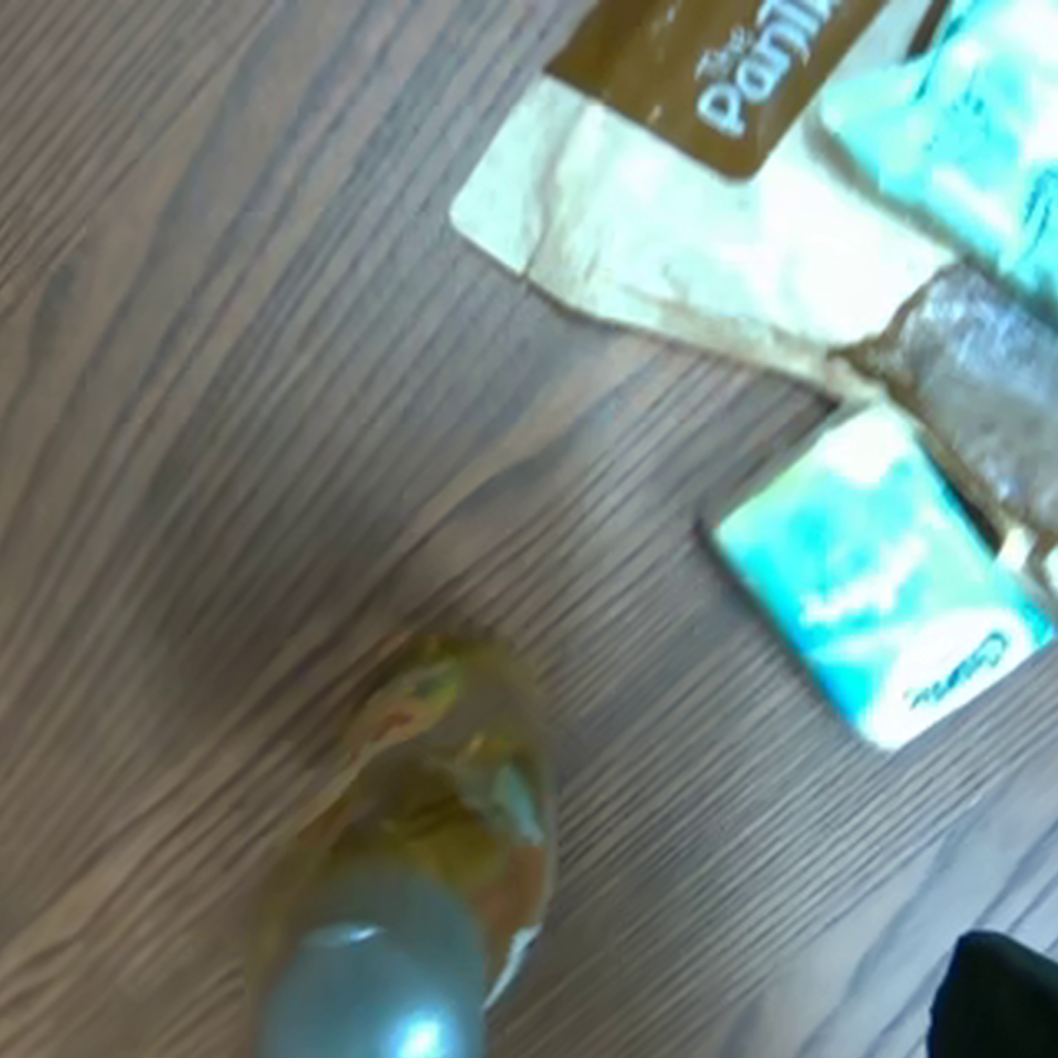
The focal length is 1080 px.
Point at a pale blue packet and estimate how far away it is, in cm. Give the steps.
Pixel: (854, 550)
Opposite edges: (792, 460), (974, 696)
Size in the image = √((974 - 792)² + (696 - 460)²) = 298 px
Real size ≈ 7.3 cm
Depth = focal length · real size / size in the image = 1080 · 7.3 / 298 = 26.5 cm
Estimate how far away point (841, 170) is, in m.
0.238
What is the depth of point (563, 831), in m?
0.303
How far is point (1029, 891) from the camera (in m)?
0.291
